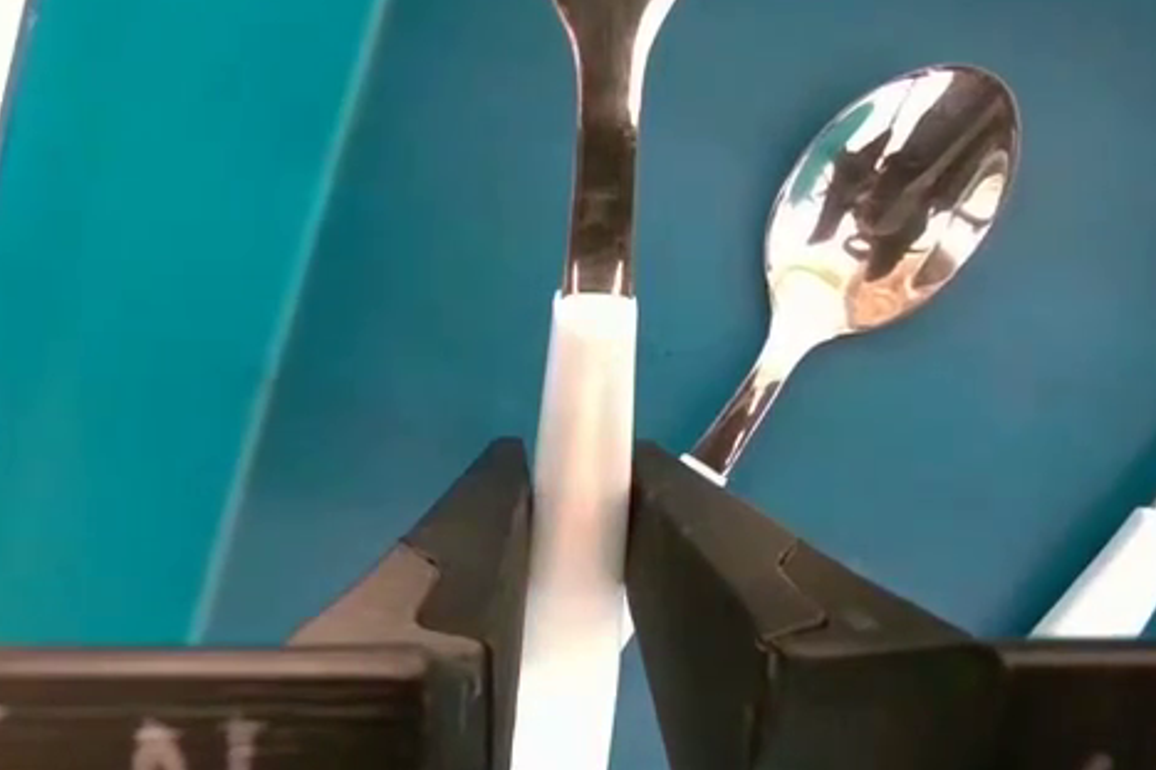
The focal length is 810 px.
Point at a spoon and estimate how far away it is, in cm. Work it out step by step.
Pixel: (899, 179)
Edge pixels: (775, 202), (892, 319)
Size in pixels = sqrt((892 - 775)**2 + (319 - 202)**2) = 165 px
True size ~ 2.5 cm
Depth = focal length * true size / size in pixels = 810 * 2.5 / 165 = 12.3 cm
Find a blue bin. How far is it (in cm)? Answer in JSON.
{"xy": [246, 362], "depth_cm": 13.8}
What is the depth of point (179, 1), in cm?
9.5
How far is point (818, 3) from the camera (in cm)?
12.6
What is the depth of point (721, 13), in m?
0.13
